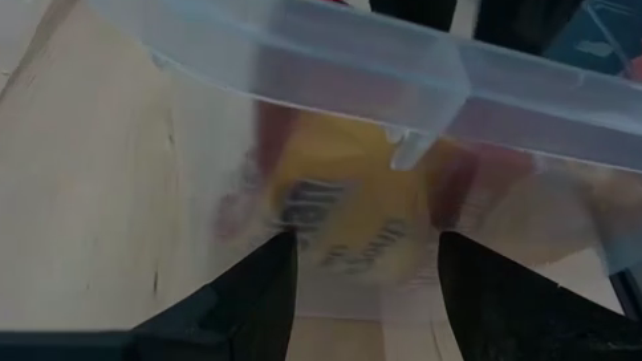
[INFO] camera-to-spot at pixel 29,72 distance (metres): 0.219
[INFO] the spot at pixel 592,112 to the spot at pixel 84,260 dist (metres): 0.179
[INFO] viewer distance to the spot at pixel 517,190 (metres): 0.100
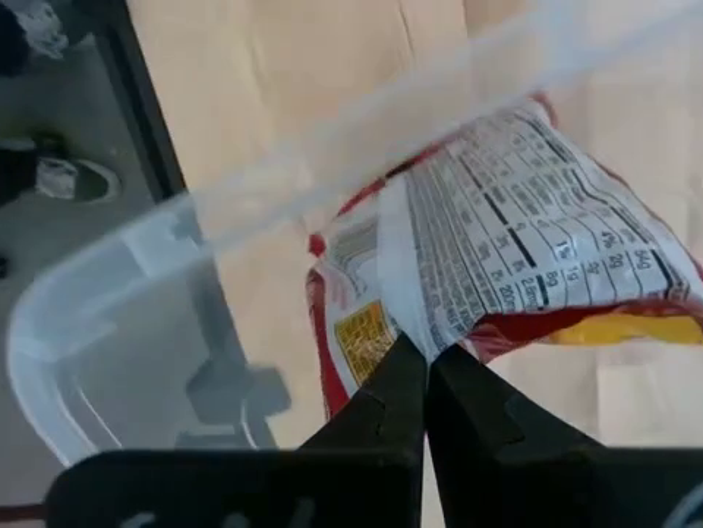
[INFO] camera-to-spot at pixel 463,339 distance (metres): 0.096
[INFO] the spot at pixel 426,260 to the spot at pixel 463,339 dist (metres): 0.023
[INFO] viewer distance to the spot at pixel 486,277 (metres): 0.096
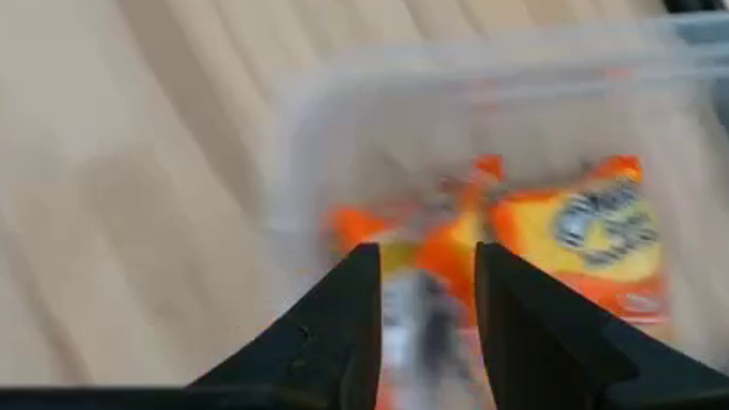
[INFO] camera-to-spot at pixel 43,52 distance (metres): 0.317
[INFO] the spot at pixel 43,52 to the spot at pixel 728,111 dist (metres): 0.384
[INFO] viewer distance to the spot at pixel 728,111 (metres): 0.320
